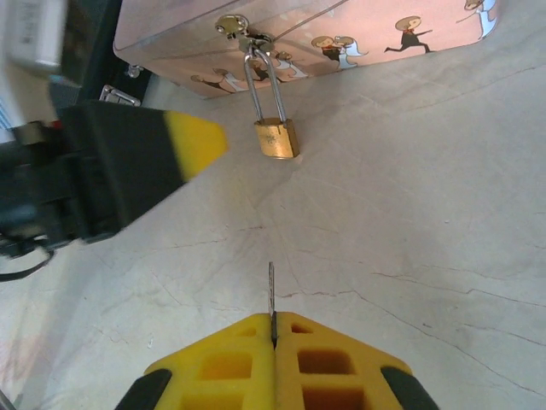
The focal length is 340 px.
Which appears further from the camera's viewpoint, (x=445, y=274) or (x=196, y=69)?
(x=196, y=69)

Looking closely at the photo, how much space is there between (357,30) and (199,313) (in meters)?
0.231

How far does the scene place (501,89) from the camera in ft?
0.558

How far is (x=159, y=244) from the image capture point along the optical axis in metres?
0.321

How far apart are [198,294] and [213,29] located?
0.197 m

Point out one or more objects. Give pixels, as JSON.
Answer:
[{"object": "key", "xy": [271, 295]}]

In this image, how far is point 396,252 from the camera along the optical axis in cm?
18.9

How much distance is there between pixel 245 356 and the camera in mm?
71

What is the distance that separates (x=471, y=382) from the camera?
0.158 m

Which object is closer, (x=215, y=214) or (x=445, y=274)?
(x=445, y=274)

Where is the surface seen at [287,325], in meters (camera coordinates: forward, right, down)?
(0.082, 0.004, 0.029)

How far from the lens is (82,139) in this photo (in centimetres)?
15.0

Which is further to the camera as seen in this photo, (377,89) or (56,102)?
(56,102)

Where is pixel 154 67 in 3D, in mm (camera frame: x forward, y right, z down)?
(261, -89, -108)

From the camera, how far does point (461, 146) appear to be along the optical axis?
17.7cm

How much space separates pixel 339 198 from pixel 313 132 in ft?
0.173

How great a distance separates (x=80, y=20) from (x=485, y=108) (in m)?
0.230

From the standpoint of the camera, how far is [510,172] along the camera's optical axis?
0.162 meters
